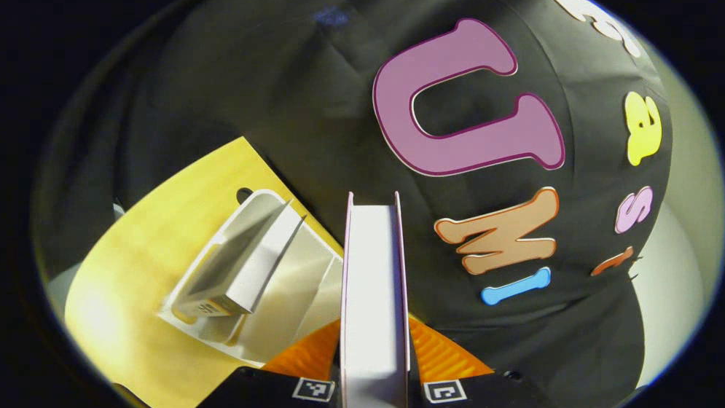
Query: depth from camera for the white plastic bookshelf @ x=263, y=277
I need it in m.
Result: 0.196 m
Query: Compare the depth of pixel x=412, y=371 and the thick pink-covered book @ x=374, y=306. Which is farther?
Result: the thick pink-covered book @ x=374, y=306
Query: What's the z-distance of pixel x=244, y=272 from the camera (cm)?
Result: 18.1 cm
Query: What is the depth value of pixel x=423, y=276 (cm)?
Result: 67.0 cm
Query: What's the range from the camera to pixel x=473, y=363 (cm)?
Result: 6.7 cm
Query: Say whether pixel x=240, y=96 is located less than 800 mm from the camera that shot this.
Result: yep
